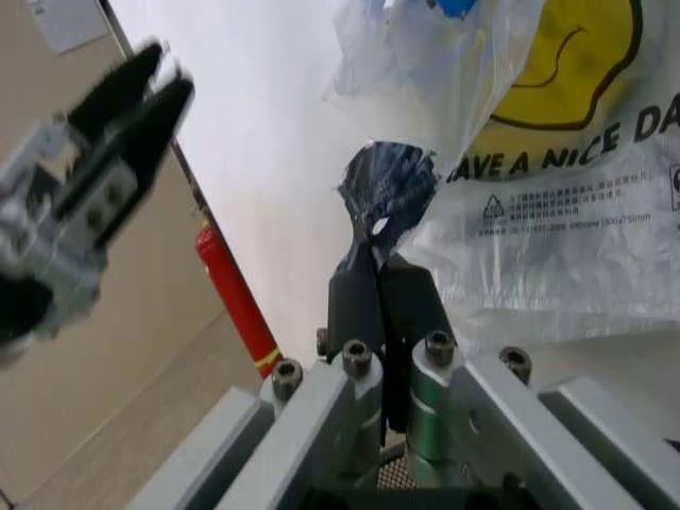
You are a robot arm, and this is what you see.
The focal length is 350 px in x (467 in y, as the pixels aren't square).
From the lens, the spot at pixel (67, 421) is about 1.787 m away.
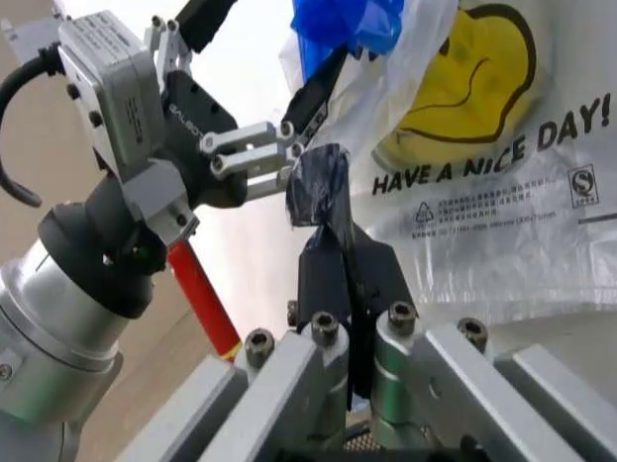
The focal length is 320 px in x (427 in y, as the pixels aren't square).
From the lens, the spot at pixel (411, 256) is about 0.339 m away.
